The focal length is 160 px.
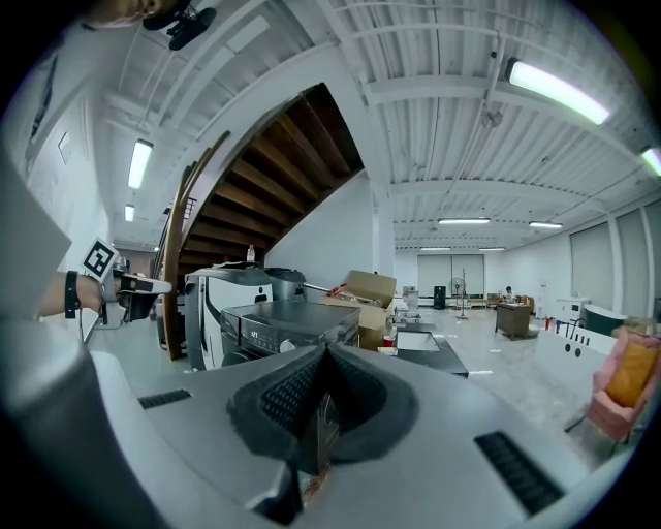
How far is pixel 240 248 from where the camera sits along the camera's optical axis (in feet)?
6.679

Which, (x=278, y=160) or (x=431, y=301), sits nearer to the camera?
(x=278, y=160)

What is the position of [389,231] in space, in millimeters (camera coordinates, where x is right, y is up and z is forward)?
(946, 570, 2373)

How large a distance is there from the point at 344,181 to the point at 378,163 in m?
0.482

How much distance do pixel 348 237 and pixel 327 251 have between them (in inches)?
12.78

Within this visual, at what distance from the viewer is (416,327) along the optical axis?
1347mm

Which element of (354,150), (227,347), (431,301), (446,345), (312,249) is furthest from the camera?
(431,301)

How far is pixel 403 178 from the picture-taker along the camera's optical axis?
208.6cm

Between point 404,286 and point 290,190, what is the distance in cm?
489.8

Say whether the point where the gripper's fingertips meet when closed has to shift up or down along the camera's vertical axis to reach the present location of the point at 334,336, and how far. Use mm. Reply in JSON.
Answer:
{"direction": "down", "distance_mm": 202}

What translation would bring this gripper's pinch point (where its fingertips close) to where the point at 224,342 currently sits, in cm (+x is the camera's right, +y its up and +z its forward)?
(-52.6, -32.4, 54.4)

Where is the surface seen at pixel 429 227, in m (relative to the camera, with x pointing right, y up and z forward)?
(2.384, 0.964, 3.358)

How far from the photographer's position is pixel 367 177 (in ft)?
6.157

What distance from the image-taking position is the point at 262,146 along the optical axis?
1051mm

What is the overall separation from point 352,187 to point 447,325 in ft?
13.003

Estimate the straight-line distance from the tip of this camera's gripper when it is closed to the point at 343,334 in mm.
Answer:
580

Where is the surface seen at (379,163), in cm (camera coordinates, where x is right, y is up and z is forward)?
(56.3, 119.9, 156.3)

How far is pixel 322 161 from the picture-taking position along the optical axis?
1559mm

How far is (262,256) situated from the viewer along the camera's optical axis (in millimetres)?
2329

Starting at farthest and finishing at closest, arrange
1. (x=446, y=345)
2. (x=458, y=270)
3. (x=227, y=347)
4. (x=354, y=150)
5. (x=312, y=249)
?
(x=458, y=270)
(x=312, y=249)
(x=354, y=150)
(x=446, y=345)
(x=227, y=347)

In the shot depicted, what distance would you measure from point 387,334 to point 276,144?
1824mm

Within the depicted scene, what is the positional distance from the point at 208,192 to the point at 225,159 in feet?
1.074

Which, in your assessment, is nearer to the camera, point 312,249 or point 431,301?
point 312,249

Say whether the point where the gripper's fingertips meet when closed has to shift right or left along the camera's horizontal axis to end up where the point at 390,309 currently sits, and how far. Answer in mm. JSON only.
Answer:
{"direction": "right", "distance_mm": 523}

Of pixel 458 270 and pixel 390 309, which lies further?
pixel 458 270

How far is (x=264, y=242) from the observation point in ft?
7.273

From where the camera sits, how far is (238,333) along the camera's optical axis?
0.588m
